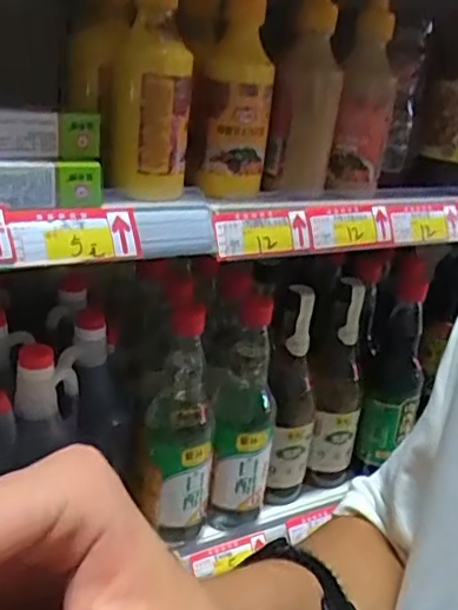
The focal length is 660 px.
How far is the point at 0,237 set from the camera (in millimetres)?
431

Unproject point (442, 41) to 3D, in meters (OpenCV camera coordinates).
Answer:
(0.200, -0.247, 0.641)

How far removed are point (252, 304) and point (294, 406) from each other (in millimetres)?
149

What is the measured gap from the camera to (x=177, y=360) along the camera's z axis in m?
0.619

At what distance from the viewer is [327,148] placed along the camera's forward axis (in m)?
0.587

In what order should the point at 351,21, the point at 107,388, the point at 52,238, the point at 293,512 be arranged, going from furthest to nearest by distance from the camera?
the point at 293,512 > the point at 107,388 > the point at 351,21 > the point at 52,238

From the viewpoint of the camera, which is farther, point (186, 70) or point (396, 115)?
point (396, 115)

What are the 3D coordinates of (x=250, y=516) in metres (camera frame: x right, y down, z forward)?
(0.023, 0.226, 0.701)

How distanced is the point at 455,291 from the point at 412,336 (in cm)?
16.4

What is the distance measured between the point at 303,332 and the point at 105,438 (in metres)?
0.225

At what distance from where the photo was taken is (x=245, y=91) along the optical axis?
0.521m

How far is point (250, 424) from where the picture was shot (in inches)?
26.08

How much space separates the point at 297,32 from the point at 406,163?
7.57 inches

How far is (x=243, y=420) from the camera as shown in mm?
657

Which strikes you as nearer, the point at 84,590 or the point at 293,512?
the point at 84,590

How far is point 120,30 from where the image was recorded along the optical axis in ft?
1.819

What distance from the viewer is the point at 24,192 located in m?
0.442

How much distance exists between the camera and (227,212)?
521 millimetres

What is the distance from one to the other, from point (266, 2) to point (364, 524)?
0.394m

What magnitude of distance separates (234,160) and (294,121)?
67mm

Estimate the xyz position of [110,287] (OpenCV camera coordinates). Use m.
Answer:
(-0.127, -0.018, 0.709)

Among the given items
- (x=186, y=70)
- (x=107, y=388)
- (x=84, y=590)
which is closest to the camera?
(x=84, y=590)

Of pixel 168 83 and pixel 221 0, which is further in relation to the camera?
pixel 221 0
